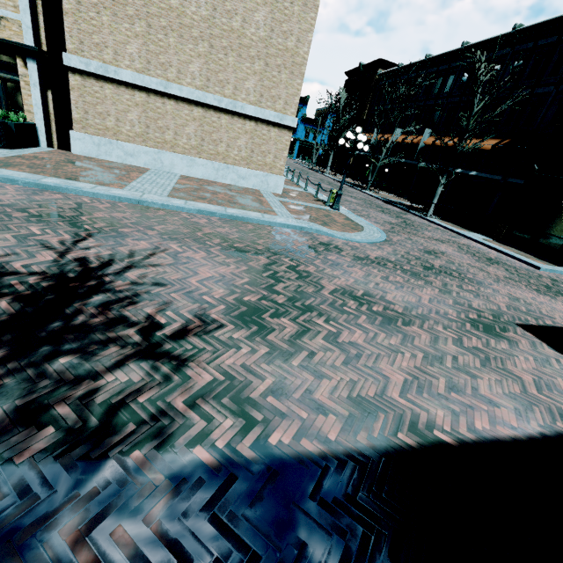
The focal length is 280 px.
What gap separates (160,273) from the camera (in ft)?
16.1

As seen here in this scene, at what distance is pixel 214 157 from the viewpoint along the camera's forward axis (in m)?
13.3

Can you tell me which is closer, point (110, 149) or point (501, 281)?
point (501, 281)

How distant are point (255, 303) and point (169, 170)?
11.1 meters

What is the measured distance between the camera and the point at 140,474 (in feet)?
7.00

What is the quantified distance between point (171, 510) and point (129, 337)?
1979 millimetres

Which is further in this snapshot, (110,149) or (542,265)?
(542,265)

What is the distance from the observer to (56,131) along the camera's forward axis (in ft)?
39.1

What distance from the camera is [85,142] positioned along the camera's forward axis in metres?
11.9

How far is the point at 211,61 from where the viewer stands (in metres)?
11.6

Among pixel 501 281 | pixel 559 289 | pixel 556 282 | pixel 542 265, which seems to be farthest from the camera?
pixel 542 265

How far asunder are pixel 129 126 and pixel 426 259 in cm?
1316

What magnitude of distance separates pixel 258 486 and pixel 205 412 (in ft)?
2.69

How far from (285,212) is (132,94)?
26.5ft

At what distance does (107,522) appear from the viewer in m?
1.86

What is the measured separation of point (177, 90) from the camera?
11.7 metres

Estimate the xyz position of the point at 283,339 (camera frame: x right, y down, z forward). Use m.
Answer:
(0.03, 0.83, 3.99)

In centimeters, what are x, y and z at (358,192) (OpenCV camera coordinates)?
(729, -846, 2666)

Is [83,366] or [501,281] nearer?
[83,366]

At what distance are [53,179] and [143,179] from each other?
3039mm

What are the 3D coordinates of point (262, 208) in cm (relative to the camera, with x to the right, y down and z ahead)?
(-71, -274, 1062)

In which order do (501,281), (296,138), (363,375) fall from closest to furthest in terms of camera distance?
(363,375)
(501,281)
(296,138)

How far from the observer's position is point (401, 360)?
4.19 metres
